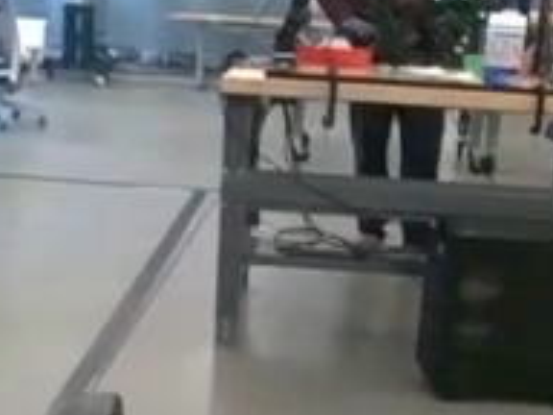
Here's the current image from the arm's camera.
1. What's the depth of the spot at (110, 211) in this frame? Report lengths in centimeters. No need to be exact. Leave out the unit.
353
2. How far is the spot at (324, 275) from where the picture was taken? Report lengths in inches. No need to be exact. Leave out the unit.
118
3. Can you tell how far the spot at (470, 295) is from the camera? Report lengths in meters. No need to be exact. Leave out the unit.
2.32
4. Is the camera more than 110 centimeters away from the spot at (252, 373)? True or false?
true
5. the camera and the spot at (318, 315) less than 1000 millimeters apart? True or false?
false
